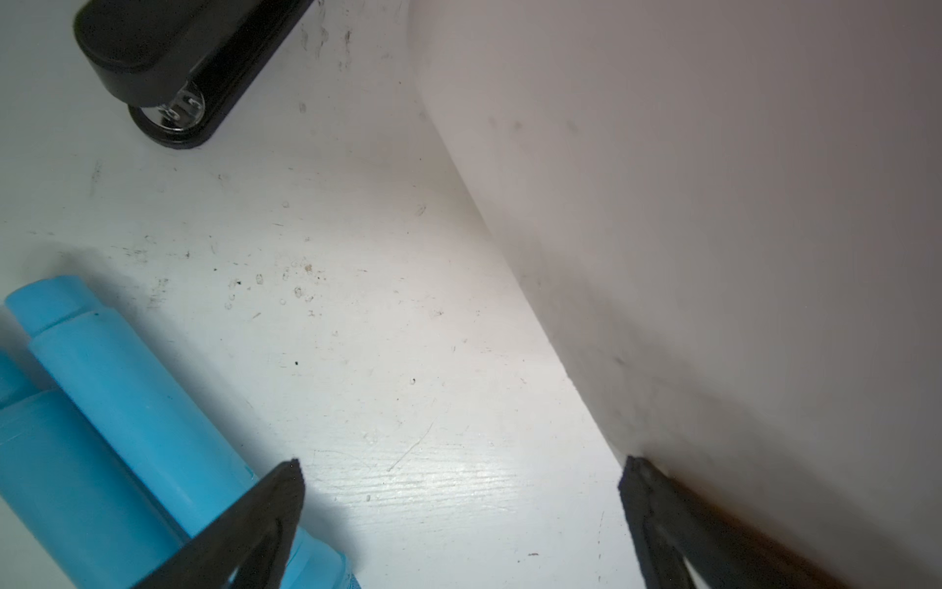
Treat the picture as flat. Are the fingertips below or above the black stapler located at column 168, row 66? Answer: below
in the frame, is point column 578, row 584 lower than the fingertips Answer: yes
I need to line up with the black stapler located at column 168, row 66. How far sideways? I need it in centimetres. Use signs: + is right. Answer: -12.6
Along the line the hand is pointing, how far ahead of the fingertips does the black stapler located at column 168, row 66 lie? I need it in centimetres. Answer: 10.3
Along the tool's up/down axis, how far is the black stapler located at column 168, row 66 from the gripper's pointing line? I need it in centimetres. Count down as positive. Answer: -10.4
